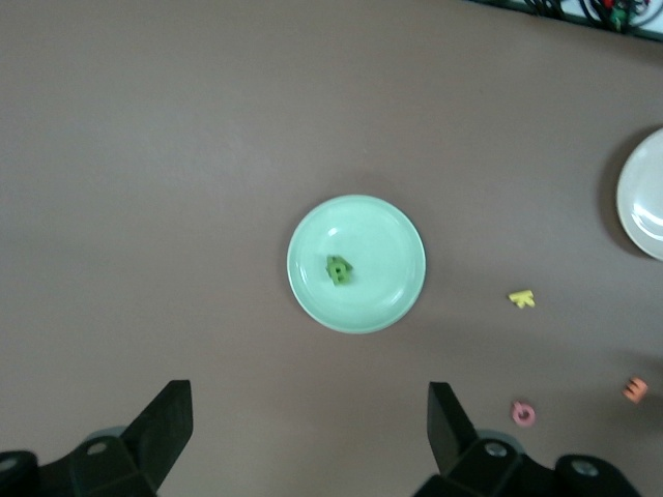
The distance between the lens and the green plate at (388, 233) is 59.8 cm.
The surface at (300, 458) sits 64.2 cm from the camera.
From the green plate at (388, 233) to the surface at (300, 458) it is 38.6 cm.
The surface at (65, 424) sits 64.2 cm from the camera.
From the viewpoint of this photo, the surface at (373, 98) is 58.6 cm away.
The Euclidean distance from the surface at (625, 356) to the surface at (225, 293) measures 62.7 cm.
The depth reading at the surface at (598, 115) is 58.4 cm.
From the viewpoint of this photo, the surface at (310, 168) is 59.7 cm away.
